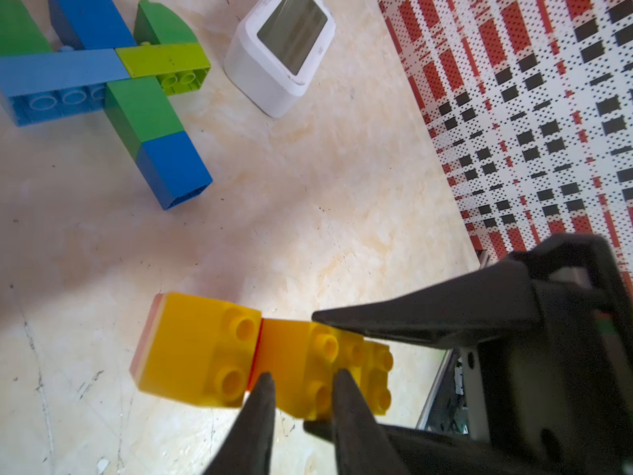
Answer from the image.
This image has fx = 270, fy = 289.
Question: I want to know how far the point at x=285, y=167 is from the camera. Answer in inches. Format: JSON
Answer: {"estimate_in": 11.1}

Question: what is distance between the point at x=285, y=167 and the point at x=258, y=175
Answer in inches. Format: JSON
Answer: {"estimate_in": 1.4}

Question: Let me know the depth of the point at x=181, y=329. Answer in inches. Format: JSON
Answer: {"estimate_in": 3.7}

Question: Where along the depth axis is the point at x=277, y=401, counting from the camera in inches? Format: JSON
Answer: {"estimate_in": 3.9}

